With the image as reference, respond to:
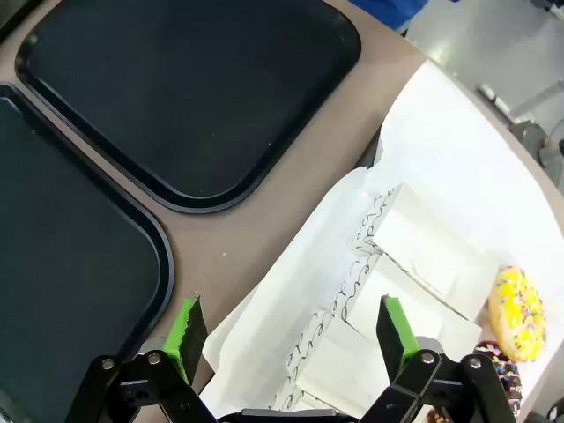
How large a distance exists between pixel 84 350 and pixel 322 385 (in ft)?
0.64

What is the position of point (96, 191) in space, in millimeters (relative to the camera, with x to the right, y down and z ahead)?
(-157, -22, 237)

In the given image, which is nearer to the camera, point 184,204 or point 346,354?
point 346,354

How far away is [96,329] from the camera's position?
0.22 meters

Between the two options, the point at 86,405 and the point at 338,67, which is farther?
the point at 338,67

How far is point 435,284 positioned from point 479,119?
17.5 centimetres

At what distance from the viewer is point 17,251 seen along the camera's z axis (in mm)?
217

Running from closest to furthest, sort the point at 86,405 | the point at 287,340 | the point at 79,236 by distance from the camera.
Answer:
the point at 86,405, the point at 287,340, the point at 79,236

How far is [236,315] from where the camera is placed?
7.68 inches

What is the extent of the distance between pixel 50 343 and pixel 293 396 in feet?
0.69

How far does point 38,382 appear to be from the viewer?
20.0 centimetres

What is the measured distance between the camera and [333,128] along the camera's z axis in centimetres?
27.2

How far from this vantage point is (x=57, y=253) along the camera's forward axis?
0.22m

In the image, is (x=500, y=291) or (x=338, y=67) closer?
(x=500, y=291)

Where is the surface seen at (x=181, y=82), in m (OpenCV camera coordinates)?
(-0.091, -0.123, 0.263)

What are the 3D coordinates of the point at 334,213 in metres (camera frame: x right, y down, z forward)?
(0.035, -0.003, 0.212)

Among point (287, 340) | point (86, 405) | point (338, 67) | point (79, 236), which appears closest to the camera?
point (86, 405)

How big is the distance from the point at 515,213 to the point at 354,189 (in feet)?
0.64

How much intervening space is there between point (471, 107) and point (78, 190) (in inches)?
14.58

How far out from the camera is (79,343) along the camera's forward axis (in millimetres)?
215

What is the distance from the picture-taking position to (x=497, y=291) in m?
0.23

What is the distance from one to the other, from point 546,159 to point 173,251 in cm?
133.2

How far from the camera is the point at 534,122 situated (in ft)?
3.14
